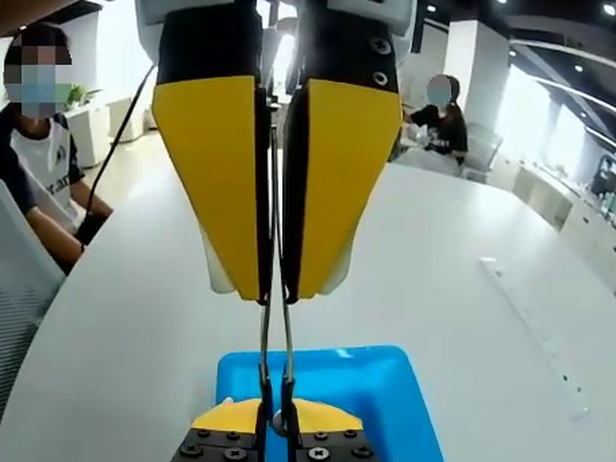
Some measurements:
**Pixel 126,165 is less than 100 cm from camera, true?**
No

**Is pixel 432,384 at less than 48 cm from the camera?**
Yes

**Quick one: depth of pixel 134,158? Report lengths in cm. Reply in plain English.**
Close to 266.1 cm.

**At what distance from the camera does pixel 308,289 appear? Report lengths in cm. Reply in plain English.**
That's 6.2 cm.

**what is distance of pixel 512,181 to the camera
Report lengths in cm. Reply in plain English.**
Maybe 234.3 cm.

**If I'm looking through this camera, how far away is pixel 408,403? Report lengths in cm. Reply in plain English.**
That's 15.3 cm.

